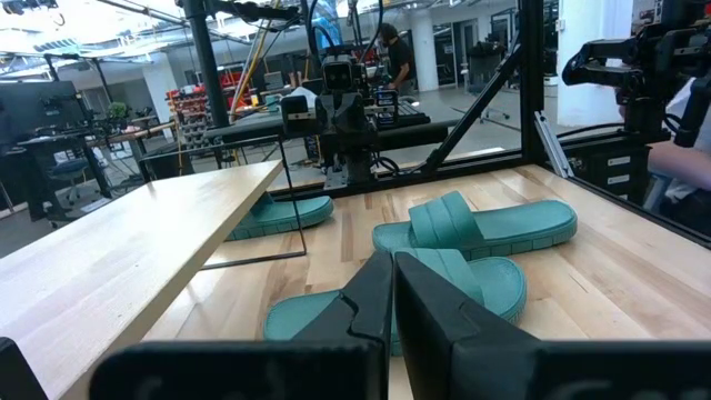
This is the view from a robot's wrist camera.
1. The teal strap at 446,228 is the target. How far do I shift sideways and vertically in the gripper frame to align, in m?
Right 0.105 metres, down 0.140 metres.
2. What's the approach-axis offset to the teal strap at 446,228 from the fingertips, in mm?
347 millimetres.
